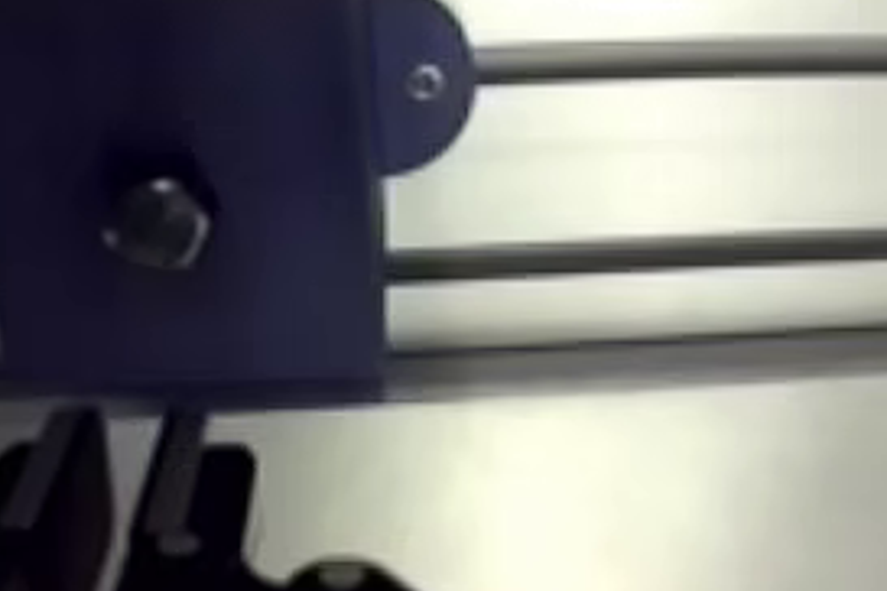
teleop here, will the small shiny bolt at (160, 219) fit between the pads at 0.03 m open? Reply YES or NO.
YES
